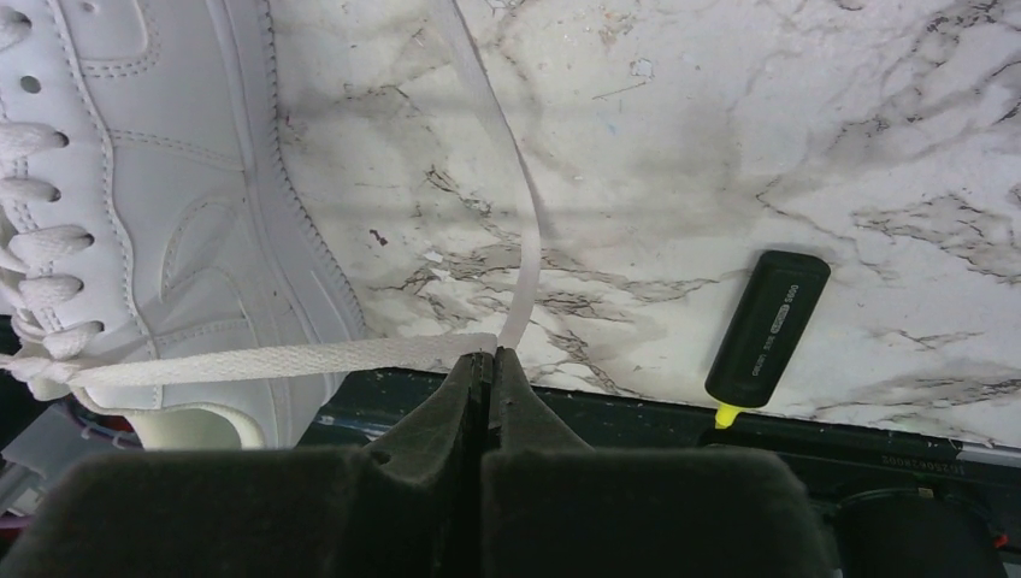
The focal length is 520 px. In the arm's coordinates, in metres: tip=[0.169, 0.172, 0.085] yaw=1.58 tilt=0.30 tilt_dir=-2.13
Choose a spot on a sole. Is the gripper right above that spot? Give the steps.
Sole: pixel (302, 264)
Spot straight below the gripper: (549, 216)
Error right in the image ≈ -0.105 m
Error up in the image ≈ -0.028 m
Image right, in the arm's axes = (cos(yaw), sin(yaw)) = (cos(1.58), sin(1.58)) = (-0.009, 1.000)
Image up, in the arm's axes = (-sin(yaw), cos(yaw)) = (-1.000, -0.009)
Move = error right × image right + error up × image up = -0.105 × (-0.009, 1.000) + (-0.028) × (-1.000, -0.009) = (0.029, -0.105) m
Target = tip + move = (0.169, 0.172) + (0.029, -0.105) = (0.198, 0.067) m
Distance to move = √(0.029² + (-0.105)²) = 0.109 m
Lined up (within 0.02 m)? 0.109 ≥ 0.02, so no
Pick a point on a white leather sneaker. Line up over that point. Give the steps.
White leather sneaker: pixel (167, 264)
Spot straight below the gripper: (549, 216)
Error right in the image ≈ -0.101 m
Error up in the image ≈ 0.017 m, after correcting for the viewing angle (in raw pixels, the point is below the landing spot)
Image right, in the arm's axes = (cos(yaw), sin(yaw)) = (cos(1.58), sin(1.58)) = (-0.009, 1.000)
Image up, in the arm's axes = (-sin(yaw), cos(yaw)) = (-1.000, -0.009)
Move = error right × image right + error up × image up = -0.101 × (-0.009, 1.000) + 0.017 × (-1.000, -0.009) = (-0.016, -0.101) m
Target = tip + move = (0.169, 0.172) + (-0.016, -0.101) = (0.153, 0.071) m
Distance to move = √((-0.016)² + (-0.101)²) = 0.102 m
Lined up to begin with (within 0.02 m)? 0.102 ≥ 0.02, so no
